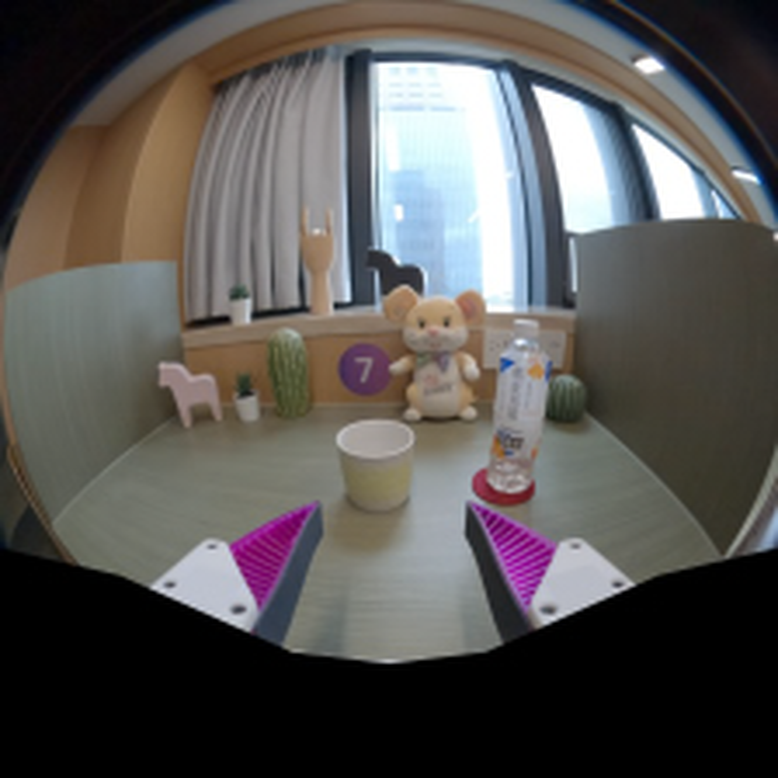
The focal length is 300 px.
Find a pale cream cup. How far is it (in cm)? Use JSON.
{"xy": [383, 463], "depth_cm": 31.9}
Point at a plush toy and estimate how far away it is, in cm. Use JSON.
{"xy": [435, 331], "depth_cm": 52.4}
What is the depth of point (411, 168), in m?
1.050
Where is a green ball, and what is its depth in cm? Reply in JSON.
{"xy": [564, 401], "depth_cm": 53.1}
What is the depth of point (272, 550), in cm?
10.2
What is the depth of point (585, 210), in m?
1.030
